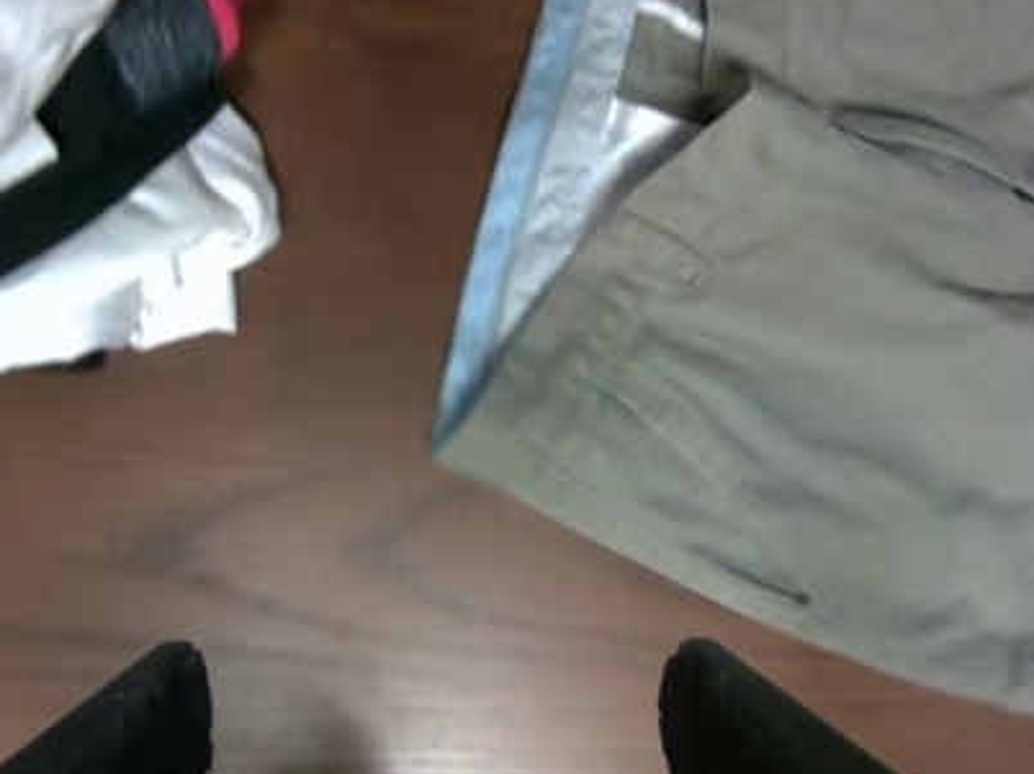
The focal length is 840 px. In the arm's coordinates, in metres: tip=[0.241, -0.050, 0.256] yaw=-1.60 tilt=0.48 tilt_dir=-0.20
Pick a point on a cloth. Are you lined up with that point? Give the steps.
Cloth: at (870, 389)
Spot straight below the gripper: (381, 473)
Gap right in the image ≈ 0.221 m
Gap up in the image ≈ 0.038 m
Image right, in the arm's axes = (cos(yaw), sin(yaw)) = (cos(-1.60), sin(-1.60)) = (-0.029, -1.000)
Image up, in the arm's axes = (-sin(yaw), cos(yaw)) = (1.000, -0.029)
Move = gap right × image right + gap up × image up = 0.221 × (-0.029, -1.000) + 0.038 × (1.000, -0.029) = (0.032, -0.222) m
Goal = tip + move = (0.241, -0.050) + (0.032, -0.222) = (0.273, -0.272) m
Distance to move = √(0.032² + (-0.222)²) = 0.224 m
Lined up (within 0.02 m)? 0.224 ≥ 0.02, so no
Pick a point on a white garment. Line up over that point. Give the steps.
White garment: at (127, 286)
Spot straight below the gripper: (381, 473)
Gap right in the image ≈ -0.097 m
Gap up in the image ≈ 0.073 m
Image right, in the arm's axes = (cos(yaw), sin(yaw)) = (cos(-1.60), sin(-1.60)) = (-0.029, -1.000)
Image up, in the arm's axes = (-sin(yaw), cos(yaw)) = (1.000, -0.029)
Move = gap right × image right + gap up × image up = -0.097 × (-0.029, -1.000) + 0.073 × (1.000, -0.029) = (0.076, 0.095) m
Goal = tip + move = (0.241, -0.050) + (0.076, 0.095) = (0.317, 0.045) m
Distance to move = √(0.076² + 0.095²) = 0.122 m
Lined up before the move (within 0.02 m)? 0.122 ≥ 0.02, so no
